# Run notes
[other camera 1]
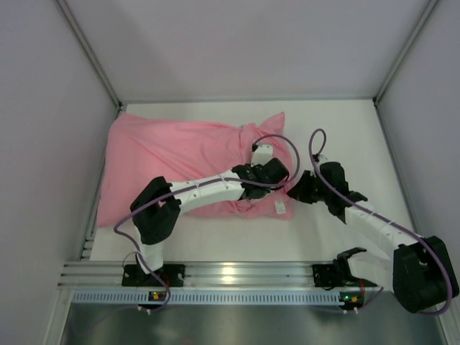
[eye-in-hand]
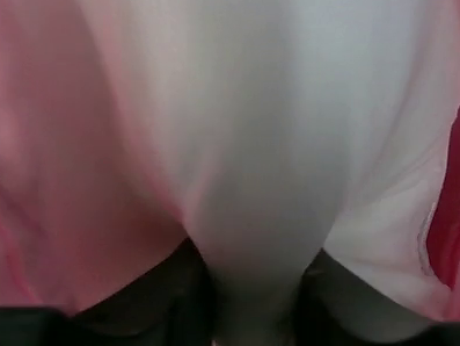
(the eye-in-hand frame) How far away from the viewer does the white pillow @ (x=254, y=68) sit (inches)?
About 4.2 inches.
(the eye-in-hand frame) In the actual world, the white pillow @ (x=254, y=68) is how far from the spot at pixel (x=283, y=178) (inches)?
Around 1.1 inches, point to point.
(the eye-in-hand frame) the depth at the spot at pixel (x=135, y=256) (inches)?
Somewhere near 5.9 inches.
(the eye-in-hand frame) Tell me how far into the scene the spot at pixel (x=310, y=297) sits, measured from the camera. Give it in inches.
It's about 3.4 inches away.
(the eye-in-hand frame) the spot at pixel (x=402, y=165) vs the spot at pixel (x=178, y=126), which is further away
It would be the spot at pixel (x=402, y=165).
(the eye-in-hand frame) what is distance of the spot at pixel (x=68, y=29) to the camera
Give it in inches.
Maybe 5.1 inches.
